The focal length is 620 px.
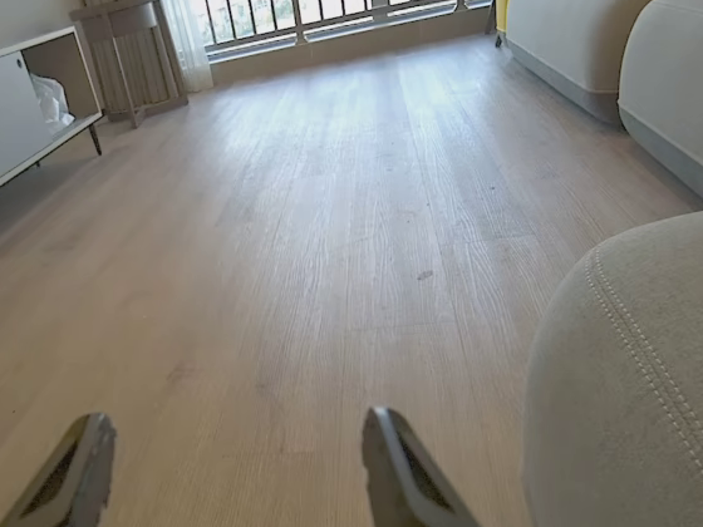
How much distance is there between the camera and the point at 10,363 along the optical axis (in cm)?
111.8

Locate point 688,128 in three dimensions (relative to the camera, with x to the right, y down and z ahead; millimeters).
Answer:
(562, -224, 1203)

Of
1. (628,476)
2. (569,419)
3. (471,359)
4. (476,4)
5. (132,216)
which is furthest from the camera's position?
(476,4)

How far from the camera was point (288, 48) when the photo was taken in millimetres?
3459

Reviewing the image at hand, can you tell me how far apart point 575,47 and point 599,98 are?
0.172 meters

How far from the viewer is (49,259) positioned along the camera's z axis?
157.8cm

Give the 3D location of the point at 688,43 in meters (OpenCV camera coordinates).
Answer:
(0.558, -0.366, 1.203)

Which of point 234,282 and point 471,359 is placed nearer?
point 471,359

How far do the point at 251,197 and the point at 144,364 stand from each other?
775 mm

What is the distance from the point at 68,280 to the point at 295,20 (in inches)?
98.68

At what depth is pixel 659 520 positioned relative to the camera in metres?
0.304

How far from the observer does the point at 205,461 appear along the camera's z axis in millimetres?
809

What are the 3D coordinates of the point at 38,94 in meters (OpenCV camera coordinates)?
(-1.085, -0.597, 2.084)

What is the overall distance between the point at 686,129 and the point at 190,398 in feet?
3.153

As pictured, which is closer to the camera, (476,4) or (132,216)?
(132,216)

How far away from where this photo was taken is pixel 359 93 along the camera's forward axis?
2.635 meters

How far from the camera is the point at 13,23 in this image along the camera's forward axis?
256.5cm

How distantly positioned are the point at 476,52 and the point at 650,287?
8.691ft

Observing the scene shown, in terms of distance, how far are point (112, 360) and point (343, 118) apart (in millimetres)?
1481

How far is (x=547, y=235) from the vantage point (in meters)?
1.254

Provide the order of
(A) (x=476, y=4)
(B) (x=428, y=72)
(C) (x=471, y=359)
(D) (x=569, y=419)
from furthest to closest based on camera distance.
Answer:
(A) (x=476, y=4) → (B) (x=428, y=72) → (C) (x=471, y=359) → (D) (x=569, y=419)

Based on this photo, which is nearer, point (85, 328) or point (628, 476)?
point (628, 476)

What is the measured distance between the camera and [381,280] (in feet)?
3.942
